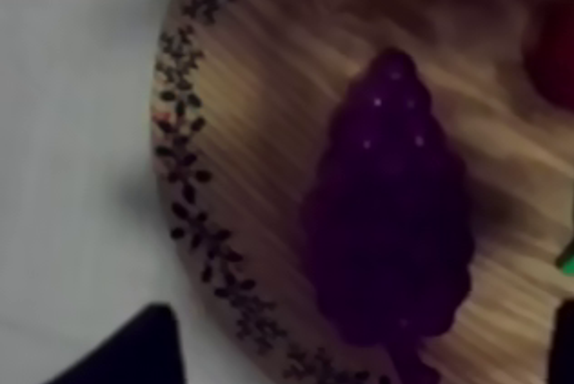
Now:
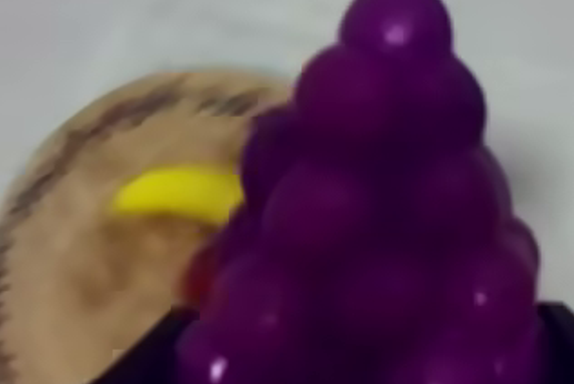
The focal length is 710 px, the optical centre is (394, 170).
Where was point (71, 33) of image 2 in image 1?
out of view
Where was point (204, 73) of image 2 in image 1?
out of view
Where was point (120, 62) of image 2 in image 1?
out of view
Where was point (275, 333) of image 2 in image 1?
moved
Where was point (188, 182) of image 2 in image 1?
out of view
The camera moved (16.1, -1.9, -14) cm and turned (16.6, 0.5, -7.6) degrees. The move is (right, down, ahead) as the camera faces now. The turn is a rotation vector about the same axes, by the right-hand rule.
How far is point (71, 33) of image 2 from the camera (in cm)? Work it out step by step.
In image 1: out of view, so can't triangulate
Estimated depth ≈ 43.4 cm
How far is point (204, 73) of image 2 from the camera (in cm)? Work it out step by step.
In image 1: out of view, so can't triangulate
Estimated depth ≈ 41.2 cm
